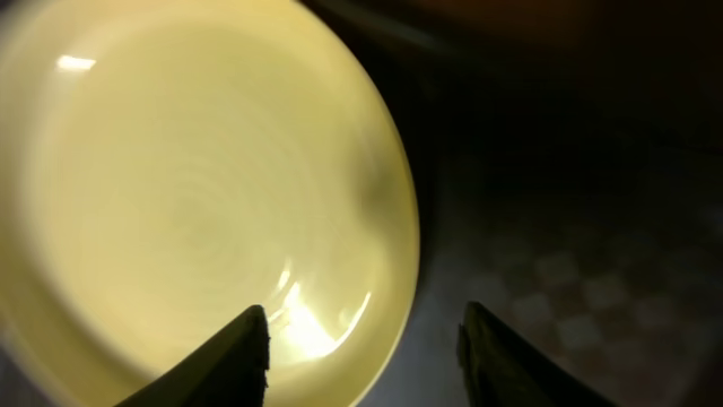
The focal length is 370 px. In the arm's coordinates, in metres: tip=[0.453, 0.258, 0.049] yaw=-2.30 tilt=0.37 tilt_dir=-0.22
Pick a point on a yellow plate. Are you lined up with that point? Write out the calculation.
Yellow plate: at (207, 193)
Where the gripper would land: (382, 276)
Gap right in the picture ≈ -0.075 m
Gap up in the picture ≈ 0.031 m
Picture right, in the arm's axes = (cos(yaw), sin(yaw)) = (cos(-2.30), sin(-2.30)) = (-0.666, -0.746)
Picture up, in the arm's axes = (-sin(yaw), cos(yaw)) = (0.746, -0.666)
Move = gap right * picture right + gap up * picture up = -0.075 * (-0.666, -0.746) + 0.031 * (0.746, -0.666) = (0.073, 0.035) m
Goal = tip + move = (0.453, 0.258) + (0.073, 0.035) = (0.526, 0.293) m
Length of the move = sqrt(0.073^2 + 0.035^2) = 0.081 m
Lined up (within 0.02 m)? 0.081 >= 0.02, so no
